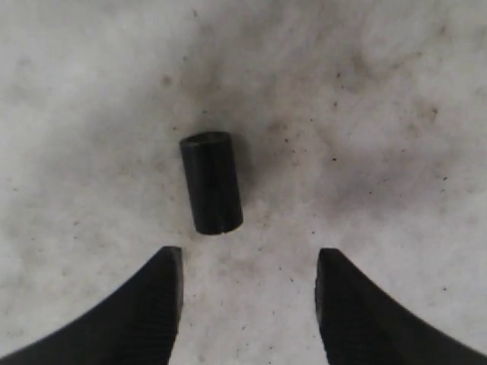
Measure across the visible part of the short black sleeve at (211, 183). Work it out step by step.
Physical size ≈ 1.7 cm
Endpoints: (187, 187), (236, 179)
Apparent size = √((236 - 187)² + (187 - 179)²) = 50 px
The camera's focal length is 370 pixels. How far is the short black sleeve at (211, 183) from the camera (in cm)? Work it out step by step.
Depth = focal length × physical size / apparent size = 370 × 1.7 / 50 = 12.6 cm
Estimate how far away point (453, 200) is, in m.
0.151
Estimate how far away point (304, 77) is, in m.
0.134
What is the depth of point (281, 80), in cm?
13.4
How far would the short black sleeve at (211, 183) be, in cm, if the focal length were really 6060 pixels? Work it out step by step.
Depth = focal length × physical size / apparent size = 6060 × 1.7 / 50 = 206.0 cm
